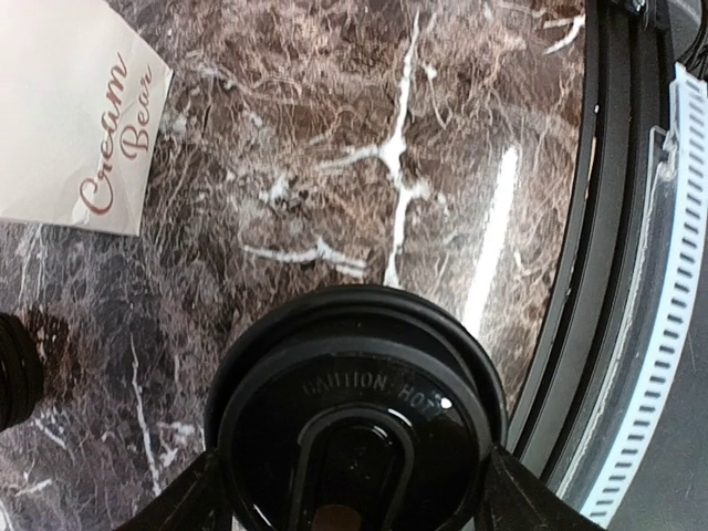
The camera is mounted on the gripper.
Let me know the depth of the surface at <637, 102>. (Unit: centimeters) Around 19.2 cm.
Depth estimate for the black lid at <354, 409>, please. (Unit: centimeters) Around 8.1 cm.
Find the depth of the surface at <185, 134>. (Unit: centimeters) I'd say 21.3 cm.
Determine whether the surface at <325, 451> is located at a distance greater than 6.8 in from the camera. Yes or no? no
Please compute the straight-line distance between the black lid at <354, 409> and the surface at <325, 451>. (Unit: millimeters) About 13 mm, straight-line.
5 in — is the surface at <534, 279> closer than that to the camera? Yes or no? no
